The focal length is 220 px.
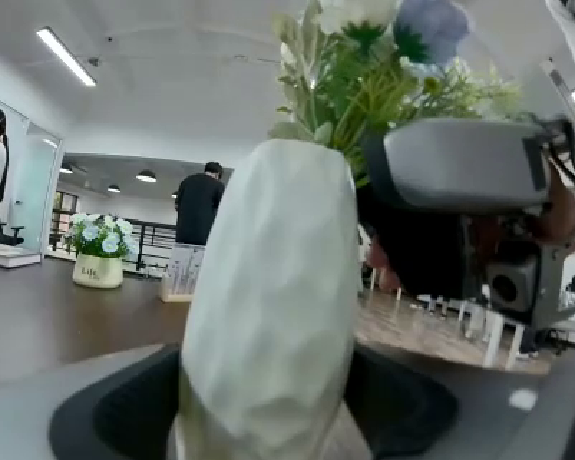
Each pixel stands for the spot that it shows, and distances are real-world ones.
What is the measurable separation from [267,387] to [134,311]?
39.4 cm

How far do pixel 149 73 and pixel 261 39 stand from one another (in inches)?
83.00

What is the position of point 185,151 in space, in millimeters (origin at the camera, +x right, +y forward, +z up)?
(-1759, 3424, 1414)

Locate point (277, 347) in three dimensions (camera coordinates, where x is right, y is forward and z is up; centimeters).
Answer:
(-0.3, 7.2, -4.3)

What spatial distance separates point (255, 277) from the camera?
0.252 ft

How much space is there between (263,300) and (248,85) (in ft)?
13.459

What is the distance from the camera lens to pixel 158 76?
297.5 cm

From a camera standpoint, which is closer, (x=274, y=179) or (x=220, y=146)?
(x=274, y=179)

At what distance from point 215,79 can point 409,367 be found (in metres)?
4.230

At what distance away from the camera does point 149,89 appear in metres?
3.184

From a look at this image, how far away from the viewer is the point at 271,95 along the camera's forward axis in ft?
11.361

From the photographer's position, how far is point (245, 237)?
80 millimetres

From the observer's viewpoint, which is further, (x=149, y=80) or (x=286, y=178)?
(x=149, y=80)

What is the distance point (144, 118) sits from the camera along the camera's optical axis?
319.9cm

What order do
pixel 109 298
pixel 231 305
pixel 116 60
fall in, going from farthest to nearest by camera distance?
pixel 116 60 → pixel 109 298 → pixel 231 305

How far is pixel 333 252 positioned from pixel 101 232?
54.6 cm

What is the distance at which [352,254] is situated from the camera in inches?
3.48

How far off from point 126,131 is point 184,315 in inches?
171.62

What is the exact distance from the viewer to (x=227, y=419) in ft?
0.220

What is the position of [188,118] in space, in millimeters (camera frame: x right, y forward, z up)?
(-1732, 3405, 2051)

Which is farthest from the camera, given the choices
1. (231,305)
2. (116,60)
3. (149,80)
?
(149,80)

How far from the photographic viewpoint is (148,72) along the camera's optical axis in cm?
284.5

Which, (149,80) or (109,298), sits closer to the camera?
(109,298)
